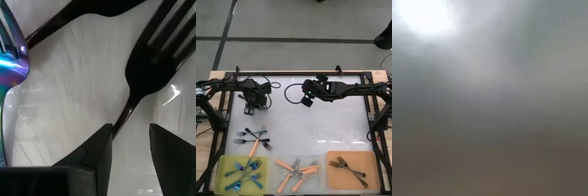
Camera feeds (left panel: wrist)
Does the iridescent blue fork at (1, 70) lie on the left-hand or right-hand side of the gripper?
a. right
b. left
b. left

